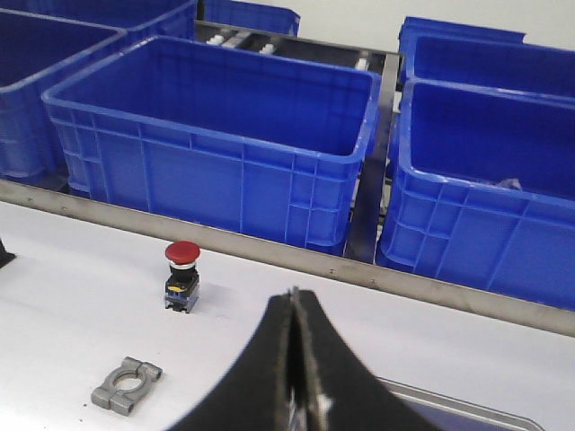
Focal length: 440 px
Which one is more distant from the lens: point x=553, y=219 or point x=166, y=43? Answer in a sentence.

The more distant is point x=166, y=43.

Point x=563, y=254 is how far from point x=64, y=289? Give it in centimetres. Tell me briefly.

About 58.5 centimeters.

What distance separates point x=252, y=60 from the camera? Give it in centimetres. Tell me briefly.

About 79.7 centimeters.

what depth is point x=330, y=284 at
Give it in centimetres. Tell me briefly.

Depth: 59.7 centimeters.

From where this photo was taken, how far away is point x=227, y=297? Give it in centimetres. Tell me briefly.

Depth: 54.7 centimeters.

Distance of point x=563, y=254 from the lens? Give it in centimetres. Answer in a sentence.

It's roughly 51.7 centimeters from the lens.

Tell me how far it is between point x=227, y=297 and point x=252, y=60. Give it in centimetres. Answer in a sentence.

My estimate is 45.0 centimeters.

